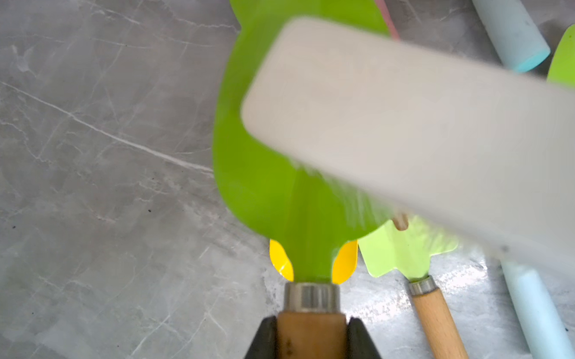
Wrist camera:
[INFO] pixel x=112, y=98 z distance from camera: 0.26 meters
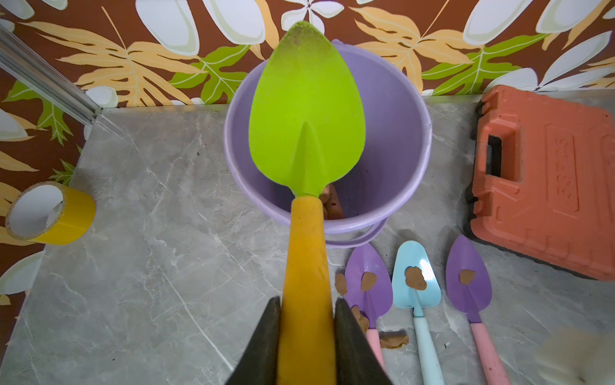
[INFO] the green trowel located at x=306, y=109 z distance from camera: 0.13 meters
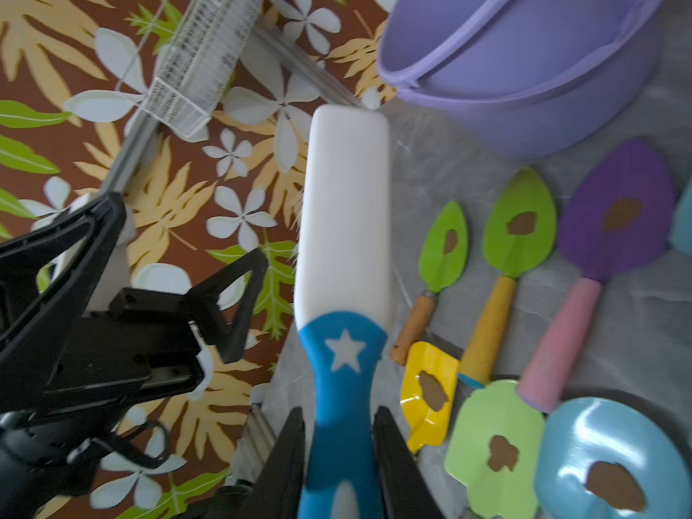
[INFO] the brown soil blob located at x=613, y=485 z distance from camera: 0.19 meters
